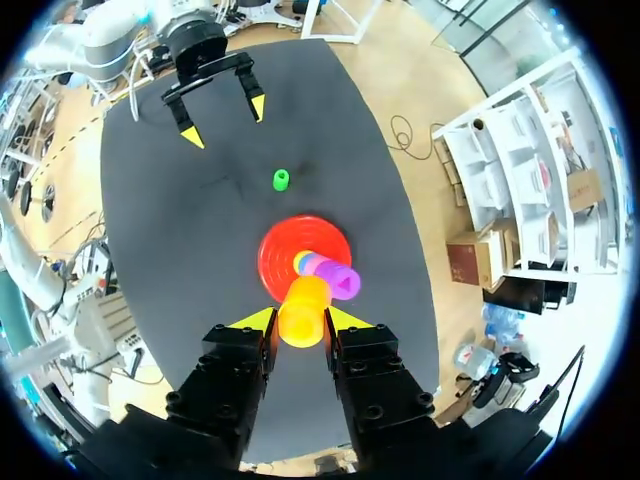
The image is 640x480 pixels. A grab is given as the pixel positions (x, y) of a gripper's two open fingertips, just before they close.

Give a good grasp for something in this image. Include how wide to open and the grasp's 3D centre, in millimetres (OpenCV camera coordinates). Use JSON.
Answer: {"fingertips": [[268, 181], [293, 182]], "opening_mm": 45, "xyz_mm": [-49, -91, 364]}

